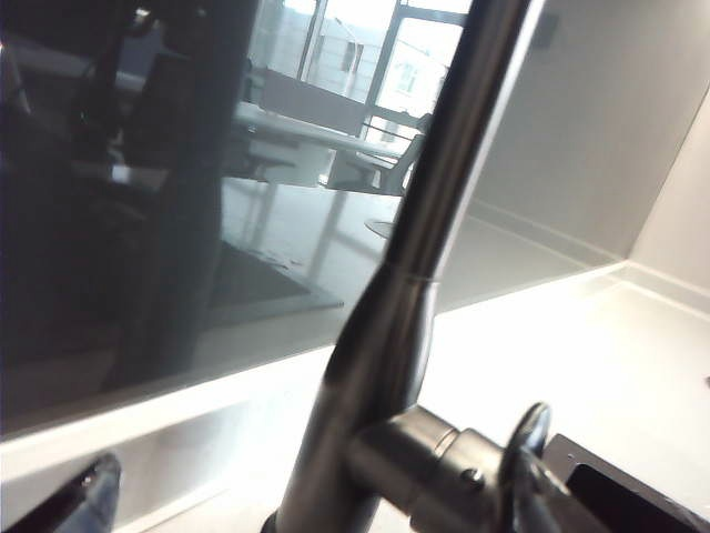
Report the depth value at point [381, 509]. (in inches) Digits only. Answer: 11.2
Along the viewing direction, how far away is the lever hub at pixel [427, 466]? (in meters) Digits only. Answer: 0.182
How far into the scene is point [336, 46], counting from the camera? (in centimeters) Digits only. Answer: 23.7
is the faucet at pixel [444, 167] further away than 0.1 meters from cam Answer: yes
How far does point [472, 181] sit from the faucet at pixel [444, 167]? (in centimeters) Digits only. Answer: 1.3
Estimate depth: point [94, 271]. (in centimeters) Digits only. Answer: 18.4
